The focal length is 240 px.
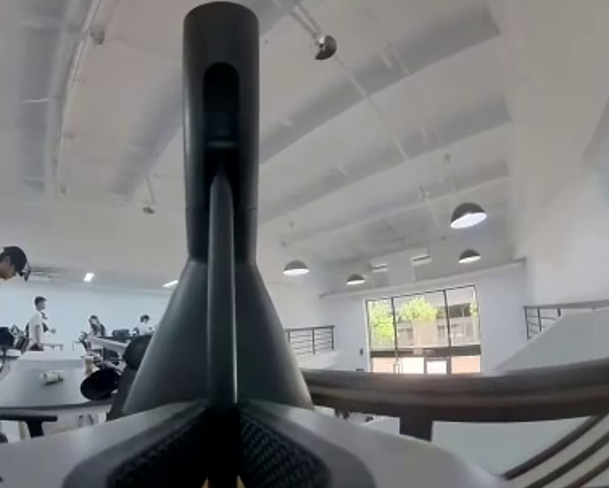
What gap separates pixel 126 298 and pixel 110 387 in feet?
16.627

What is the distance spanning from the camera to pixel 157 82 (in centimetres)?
224.5

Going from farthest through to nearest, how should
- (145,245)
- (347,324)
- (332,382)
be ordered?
(347,324), (145,245), (332,382)

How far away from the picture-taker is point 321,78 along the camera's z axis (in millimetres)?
2913

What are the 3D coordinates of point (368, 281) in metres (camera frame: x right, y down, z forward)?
(1.920, 1.063, 7.495)

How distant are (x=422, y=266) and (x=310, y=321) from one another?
11.350 feet

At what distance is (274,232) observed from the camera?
637.4 centimetres

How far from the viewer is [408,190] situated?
5.376 m

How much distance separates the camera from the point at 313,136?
372.0cm

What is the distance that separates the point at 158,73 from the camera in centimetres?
214.1

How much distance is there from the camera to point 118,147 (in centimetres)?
283.8

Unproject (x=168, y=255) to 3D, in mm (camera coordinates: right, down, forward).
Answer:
(-2673, 159, 4331)

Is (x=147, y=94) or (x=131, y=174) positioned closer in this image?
(x=147, y=94)

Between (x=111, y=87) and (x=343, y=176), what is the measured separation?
399.1 centimetres

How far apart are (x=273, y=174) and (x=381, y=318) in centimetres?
564.6

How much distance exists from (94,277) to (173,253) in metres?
2.357

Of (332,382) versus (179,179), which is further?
(179,179)

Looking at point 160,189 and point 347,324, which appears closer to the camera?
point 160,189

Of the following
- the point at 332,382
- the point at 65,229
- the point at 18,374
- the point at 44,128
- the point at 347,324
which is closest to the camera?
the point at 332,382

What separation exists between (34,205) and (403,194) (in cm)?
715.8

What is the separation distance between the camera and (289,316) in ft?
21.149

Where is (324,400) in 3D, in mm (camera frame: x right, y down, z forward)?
(62, 334, 479)

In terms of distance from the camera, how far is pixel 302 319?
268.76 inches
